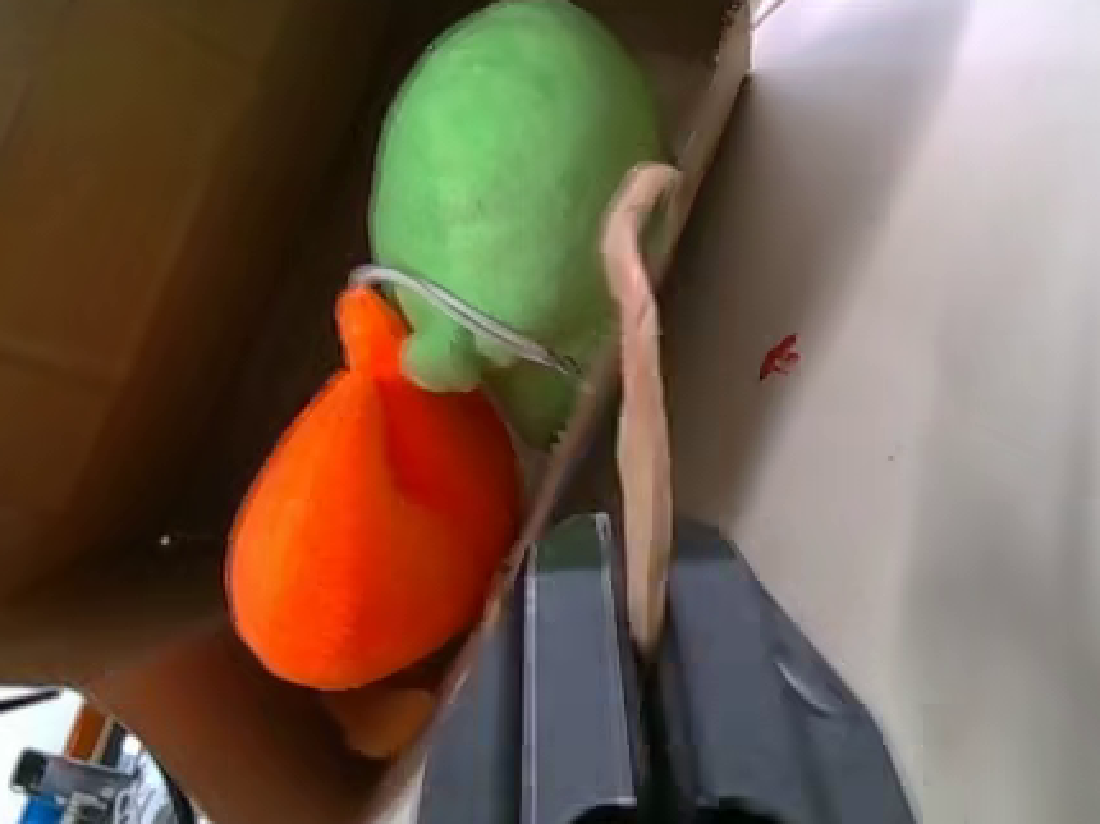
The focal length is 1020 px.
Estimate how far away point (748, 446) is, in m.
0.206
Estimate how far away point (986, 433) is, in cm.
15.2
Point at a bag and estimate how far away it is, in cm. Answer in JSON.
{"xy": [85, 331], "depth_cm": 23.1}
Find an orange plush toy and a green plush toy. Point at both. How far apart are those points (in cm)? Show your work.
Orange plush toy: at (382, 510), depth ≈ 18.7 cm
Green plush toy: at (523, 113), depth ≈ 18.3 cm
Difference across the image ≈ 7.7 cm
Depth difference = 18.7 − 18.3 = 0.4 cm
Distance = √(difference across the image² + depth difference²) = √(7.7² + 0.4²) = 7.7 cm
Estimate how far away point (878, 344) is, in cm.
18.2
